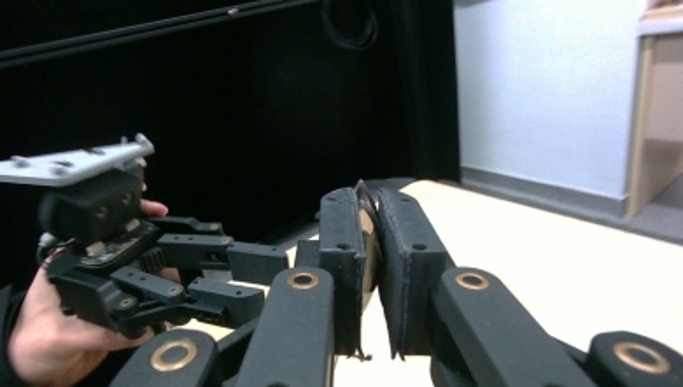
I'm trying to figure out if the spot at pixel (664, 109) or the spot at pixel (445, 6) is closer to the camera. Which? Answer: the spot at pixel (664, 109)
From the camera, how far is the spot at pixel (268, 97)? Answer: 1.33 meters
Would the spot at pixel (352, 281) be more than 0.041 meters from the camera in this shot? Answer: yes
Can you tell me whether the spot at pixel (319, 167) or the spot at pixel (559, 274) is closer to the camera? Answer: the spot at pixel (559, 274)
